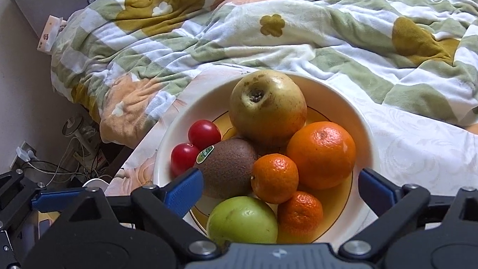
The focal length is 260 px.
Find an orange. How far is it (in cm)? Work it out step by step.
Location: (321, 149)
Opposite edges: (308, 124), (337, 184)
Size in the image = sqrt((337 - 308)^2 + (184 - 124)^2) = 67 px
True size: about 5.4 cm
Depth = focal length * true size / size in the image = 260 * 5.4 / 67 = 21.0 cm
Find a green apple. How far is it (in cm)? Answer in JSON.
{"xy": [240, 219], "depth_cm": 16.6}
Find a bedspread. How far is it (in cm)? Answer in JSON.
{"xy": [429, 41], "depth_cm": 51.4}
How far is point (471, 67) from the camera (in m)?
0.428
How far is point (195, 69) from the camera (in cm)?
62.0
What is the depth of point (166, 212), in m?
0.072
